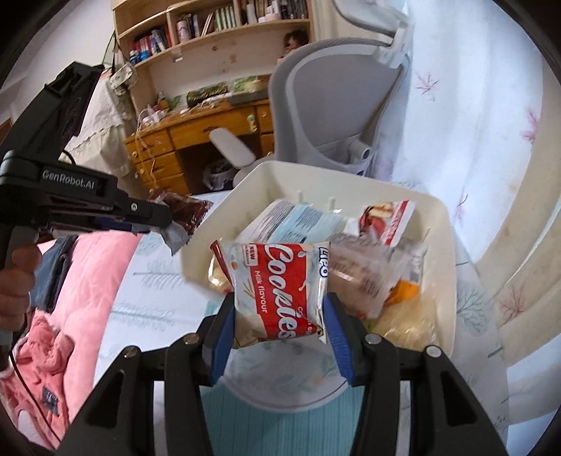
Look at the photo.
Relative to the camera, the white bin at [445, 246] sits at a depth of 21.9 cm.
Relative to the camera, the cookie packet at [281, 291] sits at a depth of 11.7 cm.
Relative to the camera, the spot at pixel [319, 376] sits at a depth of 21.2 cm.
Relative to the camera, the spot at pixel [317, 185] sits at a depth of 35.2 cm.
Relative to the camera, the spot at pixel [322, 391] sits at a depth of 19.8 cm.
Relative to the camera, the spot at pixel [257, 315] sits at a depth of 11.2 cm.
